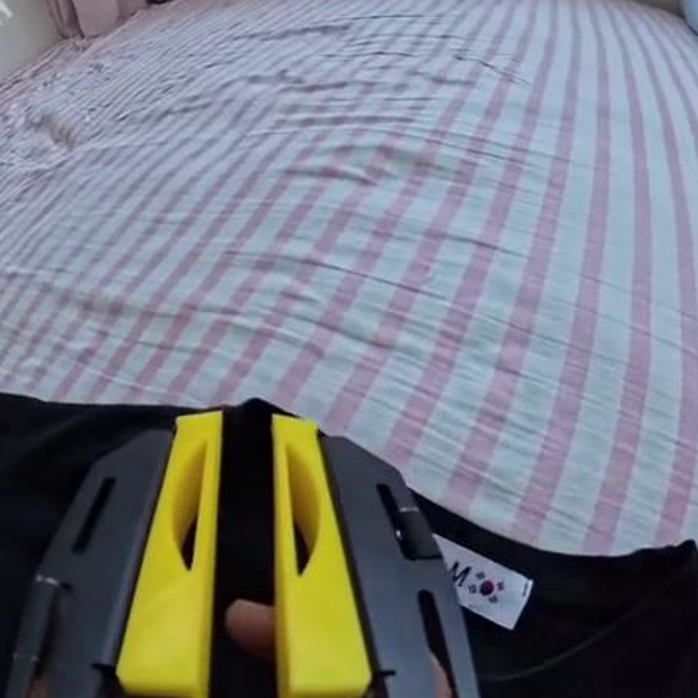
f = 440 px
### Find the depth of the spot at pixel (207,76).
0.563 m

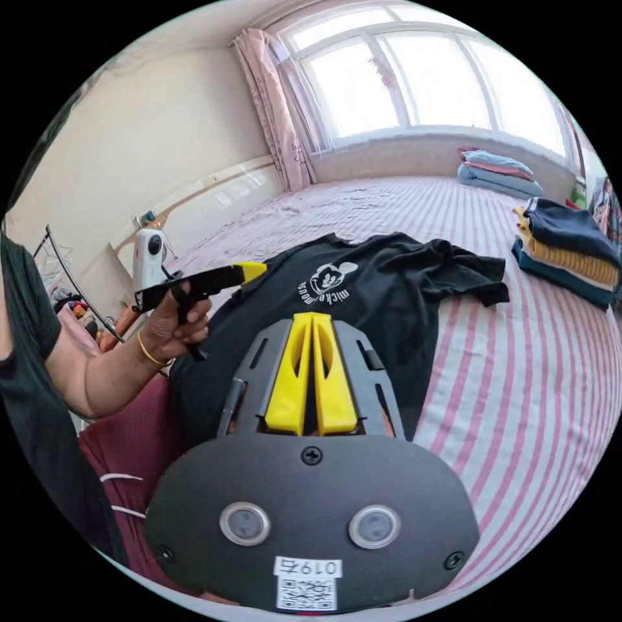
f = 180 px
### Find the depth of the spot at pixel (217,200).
1.298 m

